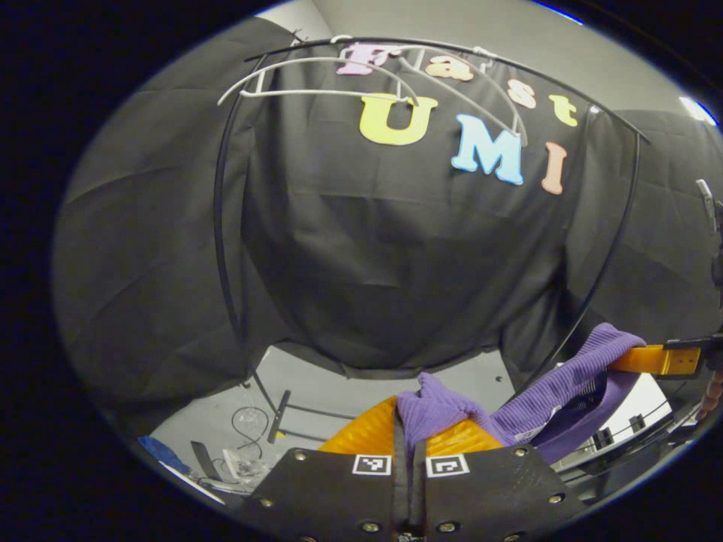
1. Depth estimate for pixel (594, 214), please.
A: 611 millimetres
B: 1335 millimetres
A
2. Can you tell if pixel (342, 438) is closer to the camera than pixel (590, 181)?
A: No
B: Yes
B
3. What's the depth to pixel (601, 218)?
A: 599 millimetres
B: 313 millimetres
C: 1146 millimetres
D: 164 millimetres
A
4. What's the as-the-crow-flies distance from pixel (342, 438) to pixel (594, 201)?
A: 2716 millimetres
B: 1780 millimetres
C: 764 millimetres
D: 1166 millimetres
D
